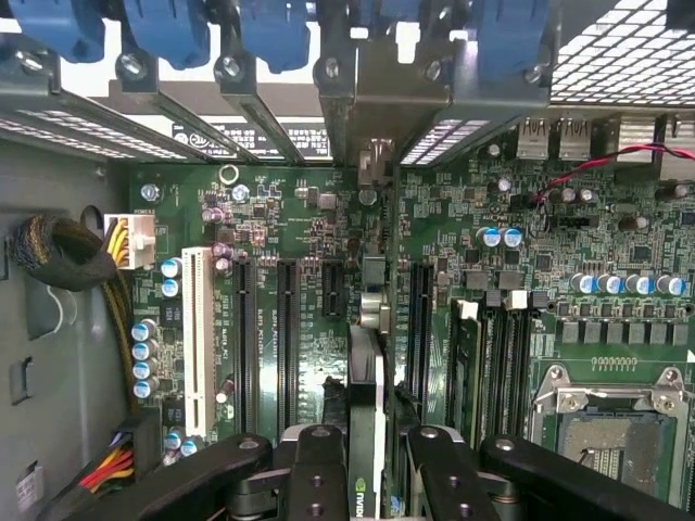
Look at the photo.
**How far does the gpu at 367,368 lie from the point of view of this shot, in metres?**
0.133 metres, roughly.

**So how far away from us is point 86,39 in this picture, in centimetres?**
Somewhere near 7.8 centimetres.

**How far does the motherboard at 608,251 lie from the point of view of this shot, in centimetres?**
Roughly 19.8 centimetres.

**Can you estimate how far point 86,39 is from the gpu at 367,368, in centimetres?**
~10.7 centimetres

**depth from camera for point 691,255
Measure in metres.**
It's about 0.199 metres away.

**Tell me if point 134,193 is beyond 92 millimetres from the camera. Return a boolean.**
True

